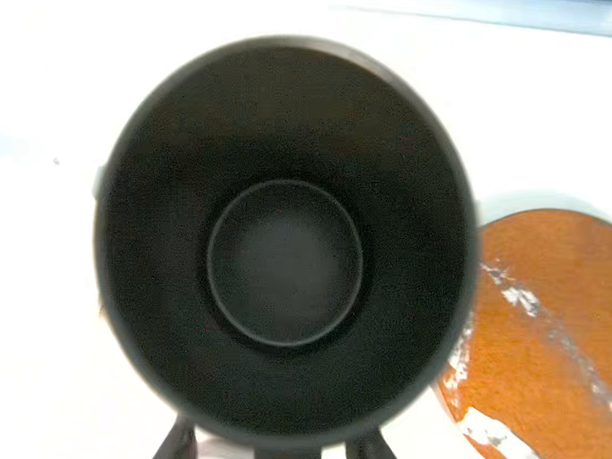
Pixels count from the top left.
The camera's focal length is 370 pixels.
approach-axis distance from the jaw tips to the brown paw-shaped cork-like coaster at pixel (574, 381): 4.6 cm
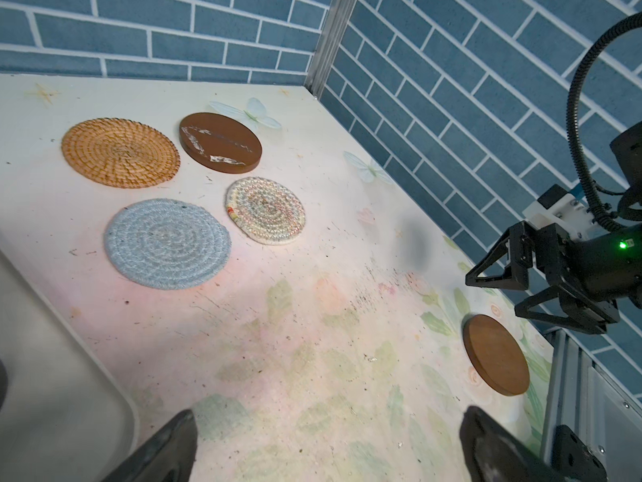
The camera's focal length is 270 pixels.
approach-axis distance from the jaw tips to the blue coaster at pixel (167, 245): 18.8 cm
